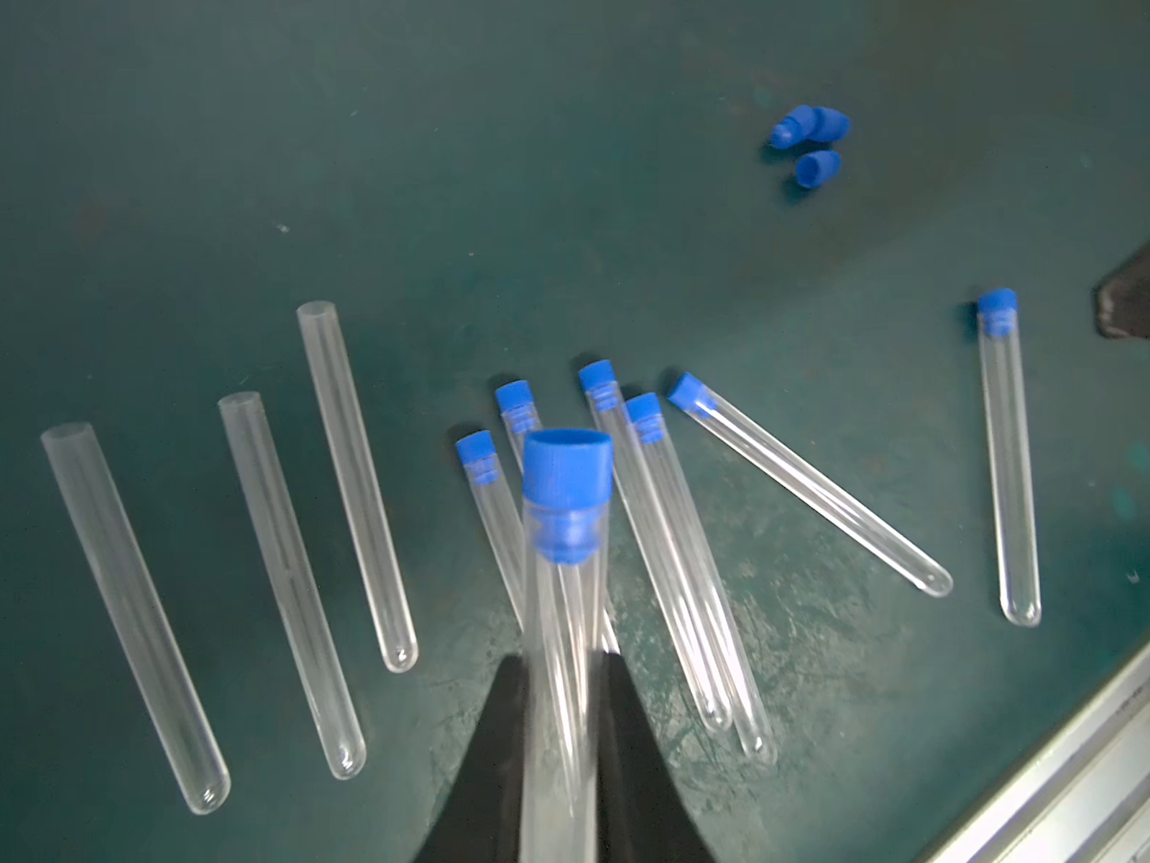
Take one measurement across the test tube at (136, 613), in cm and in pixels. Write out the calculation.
Physical size ≈ 15.1 cm
Opposite edges: (62, 425), (214, 809)
Size in pixels = sqrt((214 - 62)^2 + (809 - 425)^2) = 413 px
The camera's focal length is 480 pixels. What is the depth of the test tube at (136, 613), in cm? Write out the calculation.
Distance from the camera = focal length * physical size / size in pixels = 480 * 15.1 / 413 = 17.5 cm
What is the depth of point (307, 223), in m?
0.217
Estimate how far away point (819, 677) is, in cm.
21.7
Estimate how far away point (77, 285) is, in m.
0.200
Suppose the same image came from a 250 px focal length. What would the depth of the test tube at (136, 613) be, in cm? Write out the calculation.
Distance from the camera = focal length * physical size / size in pixels = 250 * 15.1 / 413 = 9.1 cm
